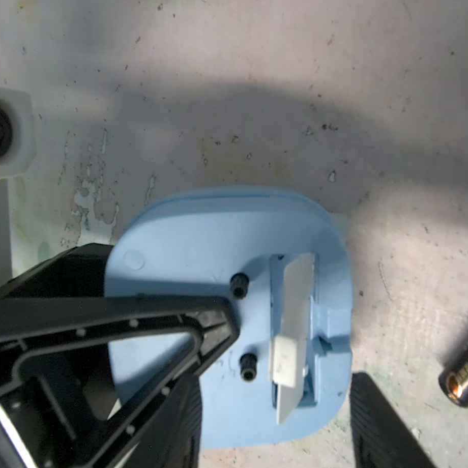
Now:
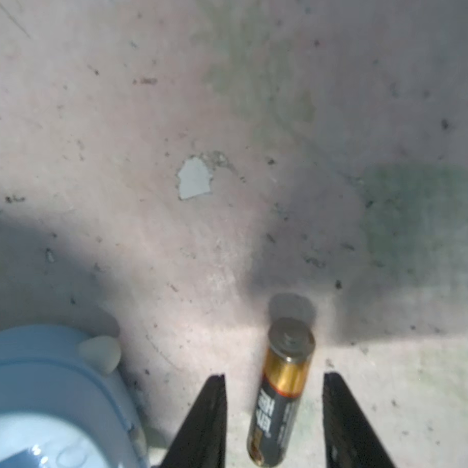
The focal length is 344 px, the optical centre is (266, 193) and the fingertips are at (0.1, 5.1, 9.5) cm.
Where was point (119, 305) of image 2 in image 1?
[368, 230]
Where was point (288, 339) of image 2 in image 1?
out of view
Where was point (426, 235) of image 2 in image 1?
out of view
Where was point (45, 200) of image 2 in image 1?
[354, 133]
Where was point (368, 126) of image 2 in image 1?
out of view
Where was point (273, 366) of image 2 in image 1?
out of view
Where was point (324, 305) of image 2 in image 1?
out of view
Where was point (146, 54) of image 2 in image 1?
out of view
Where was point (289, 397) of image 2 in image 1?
out of view
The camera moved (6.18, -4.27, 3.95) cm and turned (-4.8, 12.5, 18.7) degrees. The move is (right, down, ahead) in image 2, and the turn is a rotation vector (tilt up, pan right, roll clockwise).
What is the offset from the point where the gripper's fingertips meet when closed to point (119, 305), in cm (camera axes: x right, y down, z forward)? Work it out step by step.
Same point in image 1: (368, 230)
Lens distortion: small
With the camera's turn undone = (368, 230) rotated by (4.8, -12.5, -18.7) degrees = (293, 179)
Shift in x = 293 − 119 = 174 px
Pixels from centre = 293 − 266 = 27 px
Depth = (focal length × move right − pixels from centre × move ahead) / shift = (344 × 6.18 − 27 × 3.95) / 174 = (2125.92 − 106.65) / 174 = 2019.27 / 174 = 11.6 cm
Right of the camera ≈ -5.0 cm
Down from the camera ≈ 3.5 cm
Offset = (right, down, depth) − fingertips = (-5.0, 3.5, 11.6) − (0.1, 5.1, 9.5) = (-5.1, -1.6, 2.1) cm
Between the fingers? no
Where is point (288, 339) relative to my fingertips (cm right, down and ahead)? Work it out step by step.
Same point in image 1: out of view, so can't triangulate
Depth by eye ≈ 9.9 cm
Right of the camera ≈ 0.6 cm
Down from the camera ≈ 3.9 cm
Offset = (right, down, depth) − fingertips = (0.6, 3.9, 9.9) − (0.1, 5.1, 9.5) = (0.5, -1.2, 0.4) cm
Between the fingers? maybe
